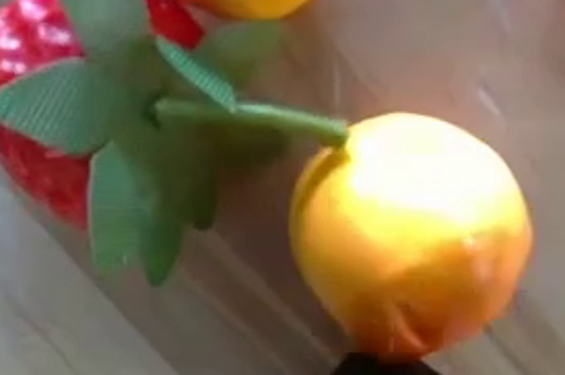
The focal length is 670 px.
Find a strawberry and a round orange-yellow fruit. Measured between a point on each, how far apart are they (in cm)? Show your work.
Strawberry: pixel (54, 97), depth ≈ 7.4 cm
Round orange-yellow fruit: pixel (409, 229), depth ≈ 8.5 cm
Gap across the image ≈ 4.3 cm
Depth gap = 8.5 − 7.4 = 1.1 cm
Distance = √(gap across the image² + depth gap²) = √(4.3² + 1.1²) = 4.4 cm
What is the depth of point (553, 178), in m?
0.103
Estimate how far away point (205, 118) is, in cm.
8.1
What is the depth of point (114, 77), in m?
0.077
